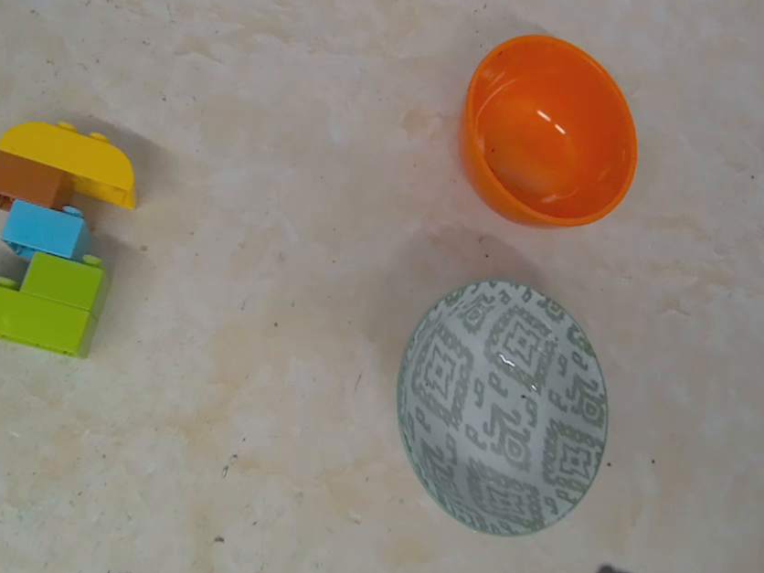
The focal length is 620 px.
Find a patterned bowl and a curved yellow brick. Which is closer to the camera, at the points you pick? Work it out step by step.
Patterned bowl: pixel (503, 400), depth ≈ 34.7 cm
Curved yellow brick: pixel (100, 172), depth ≈ 30.0 cm
Compare the depths: 30.0 < 34.7
Closer to the camera: curved yellow brick
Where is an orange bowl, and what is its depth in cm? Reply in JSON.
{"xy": [551, 145], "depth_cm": 38.5}
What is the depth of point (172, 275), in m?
0.327
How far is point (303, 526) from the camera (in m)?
0.317
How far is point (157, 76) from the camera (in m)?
0.349
